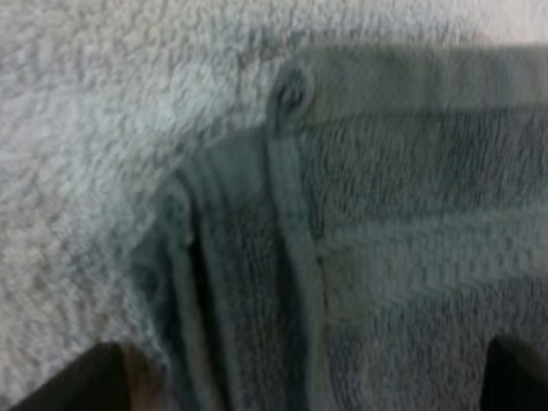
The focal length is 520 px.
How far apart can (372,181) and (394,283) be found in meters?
0.025

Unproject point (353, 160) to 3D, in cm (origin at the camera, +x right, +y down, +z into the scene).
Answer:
(1.5, -1.2, 11.4)

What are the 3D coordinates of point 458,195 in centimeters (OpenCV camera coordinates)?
(4.3, -0.5, 12.9)

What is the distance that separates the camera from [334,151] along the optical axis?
11.2cm

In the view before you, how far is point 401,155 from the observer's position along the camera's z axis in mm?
120

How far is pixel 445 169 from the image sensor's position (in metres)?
0.126

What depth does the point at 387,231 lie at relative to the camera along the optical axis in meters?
0.120

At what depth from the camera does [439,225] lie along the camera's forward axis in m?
0.127

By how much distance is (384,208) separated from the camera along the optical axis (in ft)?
0.392

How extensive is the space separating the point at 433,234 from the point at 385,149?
0.025 m

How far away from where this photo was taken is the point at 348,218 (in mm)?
116

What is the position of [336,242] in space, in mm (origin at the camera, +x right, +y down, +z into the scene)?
(11, 6, 114)

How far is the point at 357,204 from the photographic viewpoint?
116mm

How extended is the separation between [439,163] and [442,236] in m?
0.018

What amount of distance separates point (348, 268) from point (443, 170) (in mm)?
35

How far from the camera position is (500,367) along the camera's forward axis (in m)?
0.089
